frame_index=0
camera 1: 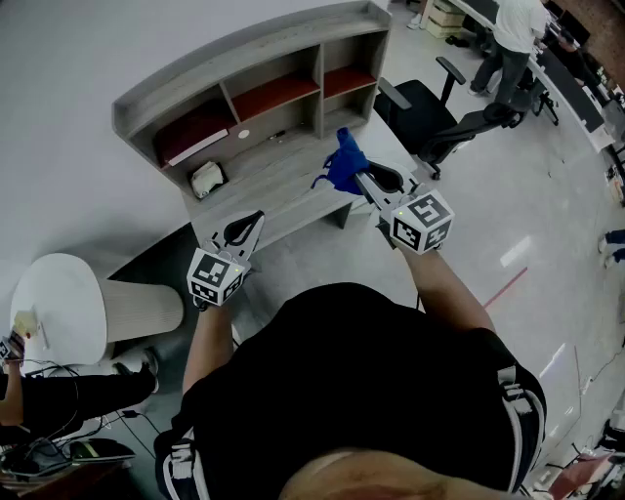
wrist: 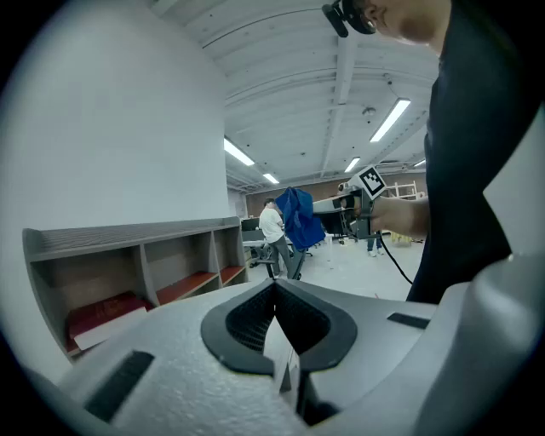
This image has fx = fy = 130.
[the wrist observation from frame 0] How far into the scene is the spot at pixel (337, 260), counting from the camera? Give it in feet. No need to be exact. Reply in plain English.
The distance from the camera to the spot at pixel (337, 260) comes out to 10 ft.

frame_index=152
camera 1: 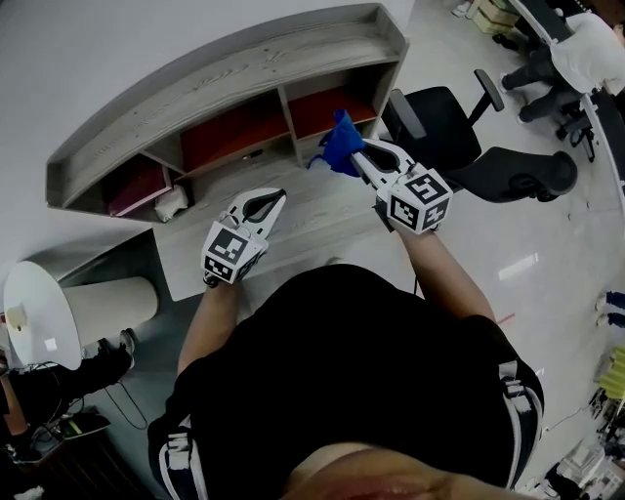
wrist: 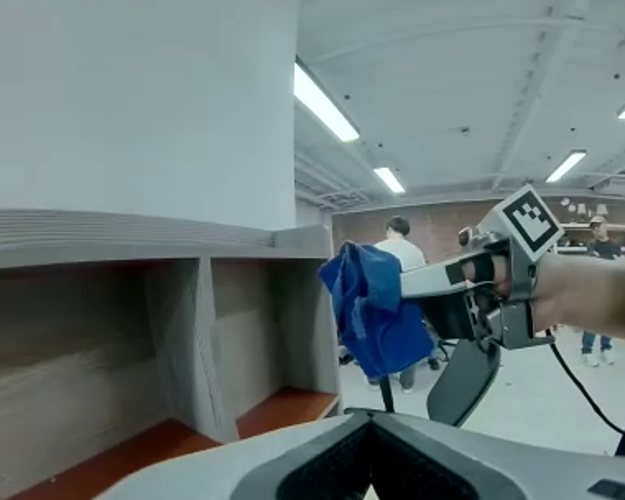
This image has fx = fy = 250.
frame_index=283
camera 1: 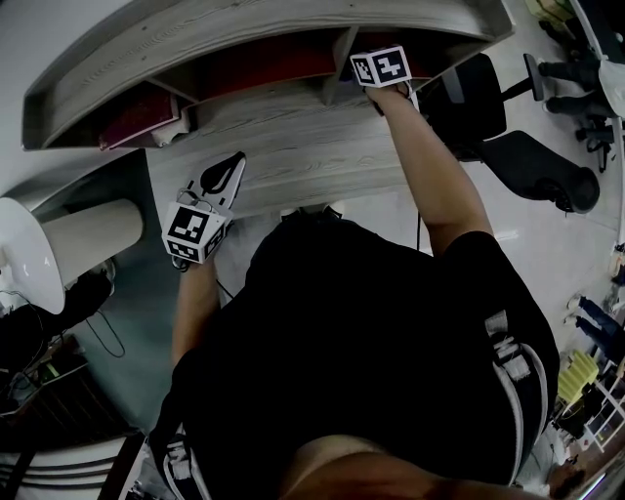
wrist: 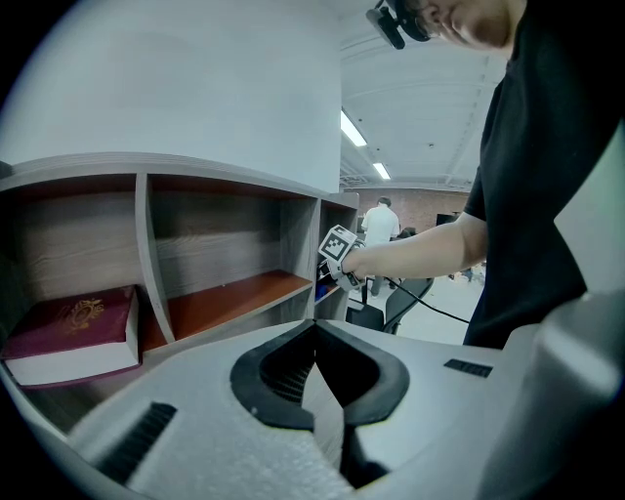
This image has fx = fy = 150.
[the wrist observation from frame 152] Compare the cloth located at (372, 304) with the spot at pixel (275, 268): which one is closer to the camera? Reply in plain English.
Weighing the cloth located at (372, 304) against the spot at pixel (275, 268) for camera distance, the nearer is the cloth located at (372, 304).

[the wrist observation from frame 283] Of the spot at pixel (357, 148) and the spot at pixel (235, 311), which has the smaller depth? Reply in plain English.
Out of the spot at pixel (357, 148) and the spot at pixel (235, 311), closest to the camera is the spot at pixel (235, 311).

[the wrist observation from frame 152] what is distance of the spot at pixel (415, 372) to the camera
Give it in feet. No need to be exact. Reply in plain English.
The spot at pixel (415, 372) sits 8 ft from the camera.

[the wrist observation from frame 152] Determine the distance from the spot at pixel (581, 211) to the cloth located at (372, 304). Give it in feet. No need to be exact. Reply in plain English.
As the crow flies, the spot at pixel (581, 211) to the cloth located at (372, 304) is 19 ft.

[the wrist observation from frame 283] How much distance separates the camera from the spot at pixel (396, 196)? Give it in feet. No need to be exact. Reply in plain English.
As far as I can tell, the spot at pixel (396, 196) is 14 ft from the camera.

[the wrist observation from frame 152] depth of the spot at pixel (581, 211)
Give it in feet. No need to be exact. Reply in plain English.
The distance from the camera to the spot at pixel (581, 211) is 10 ft.

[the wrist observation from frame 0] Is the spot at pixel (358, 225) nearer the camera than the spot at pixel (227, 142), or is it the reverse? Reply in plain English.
In the comparison between the spot at pixel (358, 225) and the spot at pixel (227, 142), the closer to the camera is the spot at pixel (358, 225).

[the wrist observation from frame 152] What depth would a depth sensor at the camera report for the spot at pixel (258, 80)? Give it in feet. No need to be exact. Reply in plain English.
The distance from the camera to the spot at pixel (258, 80) is 2 ft.

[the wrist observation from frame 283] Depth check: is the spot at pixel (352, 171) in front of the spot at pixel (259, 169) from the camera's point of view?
no

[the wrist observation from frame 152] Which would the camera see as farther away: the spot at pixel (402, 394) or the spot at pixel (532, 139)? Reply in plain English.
For the spot at pixel (402, 394) versus the spot at pixel (532, 139), the deeper object is the spot at pixel (532, 139).

